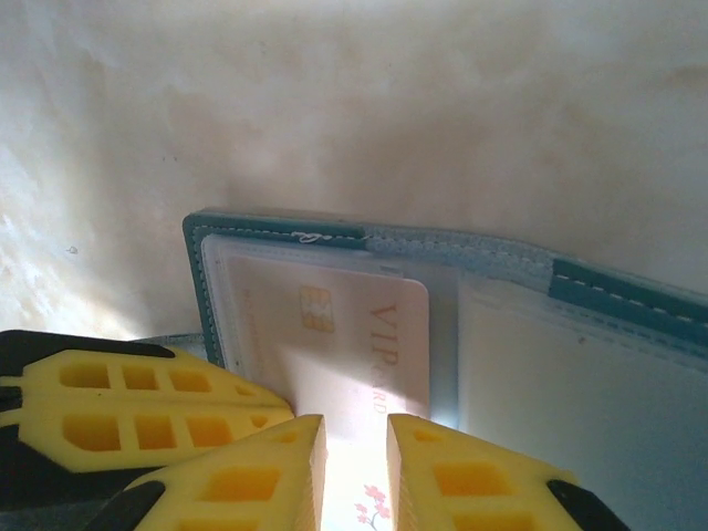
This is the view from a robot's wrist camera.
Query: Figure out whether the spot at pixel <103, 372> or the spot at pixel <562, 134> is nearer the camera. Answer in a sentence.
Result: Of the two, the spot at pixel <562, 134> and the spot at pixel <103, 372>, the one nearest the camera is the spot at pixel <562, 134>.
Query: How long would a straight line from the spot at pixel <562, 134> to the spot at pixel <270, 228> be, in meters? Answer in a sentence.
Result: The Euclidean distance from the spot at pixel <562, 134> to the spot at pixel <270, 228> measures 0.068 metres.
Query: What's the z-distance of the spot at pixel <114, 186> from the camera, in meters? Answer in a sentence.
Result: The distance between the lens and the spot at pixel <114, 186> is 0.140 metres.
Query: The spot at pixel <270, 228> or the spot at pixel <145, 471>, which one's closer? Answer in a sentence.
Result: Comparing the spot at pixel <145, 471> with the spot at pixel <270, 228>, the nearer to the camera is the spot at pixel <145, 471>.
